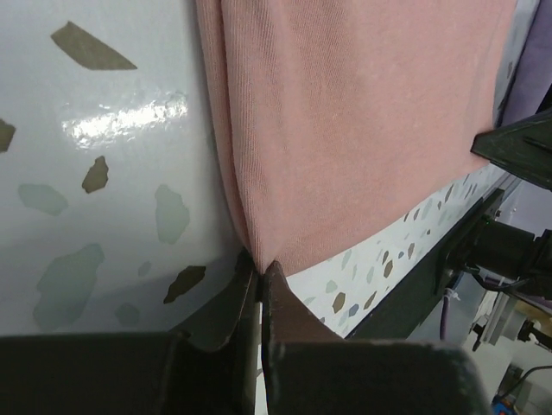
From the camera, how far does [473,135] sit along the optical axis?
0.261 meters

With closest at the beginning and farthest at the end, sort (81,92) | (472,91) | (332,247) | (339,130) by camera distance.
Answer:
(81,92), (339,130), (332,247), (472,91)

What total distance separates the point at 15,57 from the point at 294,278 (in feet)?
0.480

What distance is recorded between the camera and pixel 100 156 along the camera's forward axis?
0.091 metres

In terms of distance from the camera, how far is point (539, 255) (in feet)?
1.207

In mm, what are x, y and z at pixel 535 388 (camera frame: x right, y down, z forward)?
(1837, 1282, 2327)

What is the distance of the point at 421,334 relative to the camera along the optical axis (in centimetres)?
44.7

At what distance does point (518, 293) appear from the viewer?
0.388 meters

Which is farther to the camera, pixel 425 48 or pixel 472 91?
pixel 472 91

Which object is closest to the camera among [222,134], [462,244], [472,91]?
[222,134]

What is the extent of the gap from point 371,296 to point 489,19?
21.8cm

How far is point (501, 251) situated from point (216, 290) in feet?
1.268

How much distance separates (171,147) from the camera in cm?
10.5

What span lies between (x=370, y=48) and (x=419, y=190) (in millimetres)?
113

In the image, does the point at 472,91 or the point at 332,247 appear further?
the point at 472,91

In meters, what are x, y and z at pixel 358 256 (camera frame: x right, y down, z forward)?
(0.057, 0.034, 0.232)

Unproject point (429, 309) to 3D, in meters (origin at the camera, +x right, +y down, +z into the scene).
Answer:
(0.199, 0.131, 0.428)

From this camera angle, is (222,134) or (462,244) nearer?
(222,134)

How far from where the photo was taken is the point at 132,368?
0.103 feet

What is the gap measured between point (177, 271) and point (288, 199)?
0.165 feet

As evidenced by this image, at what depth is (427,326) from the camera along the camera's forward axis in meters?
0.452

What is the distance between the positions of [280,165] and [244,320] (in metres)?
0.062

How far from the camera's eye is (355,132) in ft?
0.516
